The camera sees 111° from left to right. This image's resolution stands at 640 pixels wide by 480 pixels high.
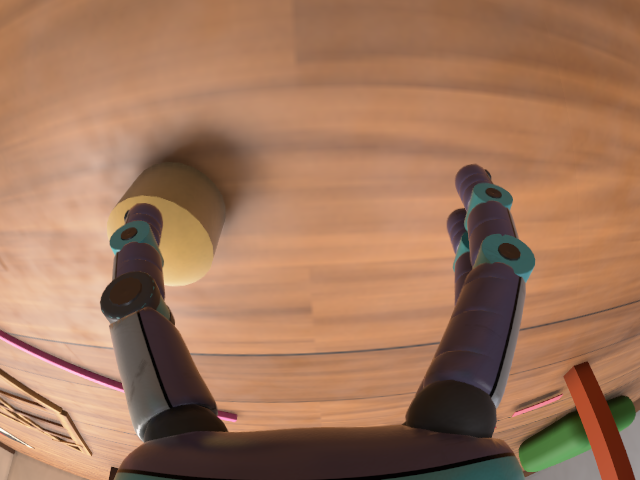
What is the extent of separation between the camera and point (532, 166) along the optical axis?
0.198 meters

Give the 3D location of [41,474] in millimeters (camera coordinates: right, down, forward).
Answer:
(-2832, 2385, 1868)

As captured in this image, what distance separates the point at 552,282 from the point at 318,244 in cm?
25.0

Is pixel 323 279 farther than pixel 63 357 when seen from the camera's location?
No

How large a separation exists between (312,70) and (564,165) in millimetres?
195

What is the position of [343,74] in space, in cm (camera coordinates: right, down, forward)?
(1.3, -8.9, 16.1)

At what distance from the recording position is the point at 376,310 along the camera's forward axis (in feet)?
0.943

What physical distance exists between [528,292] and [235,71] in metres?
0.323

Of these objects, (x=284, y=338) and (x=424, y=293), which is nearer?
(x=424, y=293)

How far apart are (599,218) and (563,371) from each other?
38.6cm

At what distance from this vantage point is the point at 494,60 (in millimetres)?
153

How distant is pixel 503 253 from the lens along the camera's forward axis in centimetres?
7.0

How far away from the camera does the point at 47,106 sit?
15.2 centimetres

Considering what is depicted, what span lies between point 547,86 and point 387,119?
0.112m

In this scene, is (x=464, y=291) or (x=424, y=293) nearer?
(x=464, y=291)

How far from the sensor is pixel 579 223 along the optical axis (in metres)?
0.233

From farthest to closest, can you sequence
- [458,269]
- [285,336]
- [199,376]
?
[285,336]
[458,269]
[199,376]

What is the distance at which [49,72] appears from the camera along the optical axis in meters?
0.138

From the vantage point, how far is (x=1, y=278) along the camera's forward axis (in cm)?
25.1

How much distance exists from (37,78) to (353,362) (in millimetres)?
385

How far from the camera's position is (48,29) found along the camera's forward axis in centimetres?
12.1

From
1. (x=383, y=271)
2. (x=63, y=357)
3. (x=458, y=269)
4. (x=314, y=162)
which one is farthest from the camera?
(x=63, y=357)

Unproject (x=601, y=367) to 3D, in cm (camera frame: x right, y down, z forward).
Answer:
(60.6, 27.4, 48.9)
